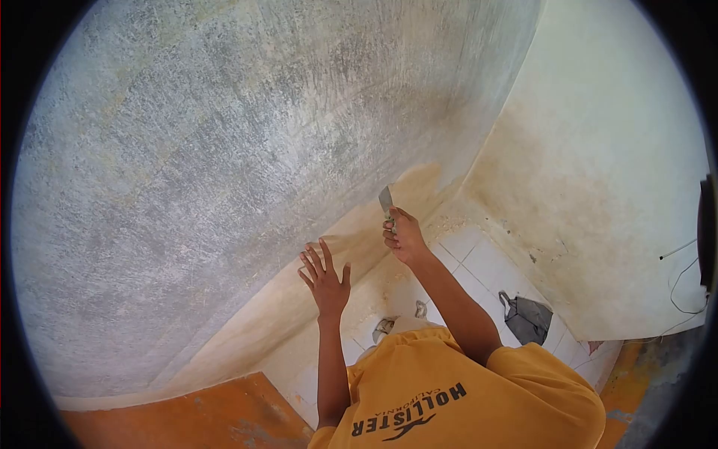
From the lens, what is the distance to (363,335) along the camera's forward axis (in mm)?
1472

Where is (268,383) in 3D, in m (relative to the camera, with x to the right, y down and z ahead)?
(-0.681, 1.073, 1.277)

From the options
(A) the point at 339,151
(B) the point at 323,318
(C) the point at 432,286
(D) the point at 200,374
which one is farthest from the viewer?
(D) the point at 200,374

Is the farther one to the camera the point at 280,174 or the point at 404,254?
the point at 404,254

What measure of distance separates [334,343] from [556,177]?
1180mm

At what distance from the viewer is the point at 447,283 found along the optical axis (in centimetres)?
42.1

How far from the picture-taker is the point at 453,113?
526mm

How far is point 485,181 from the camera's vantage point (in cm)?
130.8

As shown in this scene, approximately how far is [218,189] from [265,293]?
0.39m

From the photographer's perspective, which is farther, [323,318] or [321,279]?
[321,279]

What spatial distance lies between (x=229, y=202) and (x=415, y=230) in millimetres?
345

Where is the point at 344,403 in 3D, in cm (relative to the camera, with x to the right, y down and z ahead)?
(-4.4, 36.7, 39.6)

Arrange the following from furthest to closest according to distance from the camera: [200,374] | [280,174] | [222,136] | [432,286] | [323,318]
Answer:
1. [200,374]
2. [323,318]
3. [432,286]
4. [280,174]
5. [222,136]

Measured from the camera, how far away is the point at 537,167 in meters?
0.88

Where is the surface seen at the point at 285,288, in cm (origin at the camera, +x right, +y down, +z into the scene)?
(-22.9, 16.1, 62.9)

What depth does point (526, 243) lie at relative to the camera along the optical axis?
1319mm

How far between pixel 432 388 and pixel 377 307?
1269 mm

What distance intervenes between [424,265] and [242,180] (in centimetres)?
34.6

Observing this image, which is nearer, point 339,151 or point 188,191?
point 188,191

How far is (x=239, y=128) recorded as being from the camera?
0.19 metres

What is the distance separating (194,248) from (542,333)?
2092 millimetres

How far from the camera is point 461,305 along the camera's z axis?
40.6 cm

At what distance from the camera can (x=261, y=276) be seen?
18.14 inches
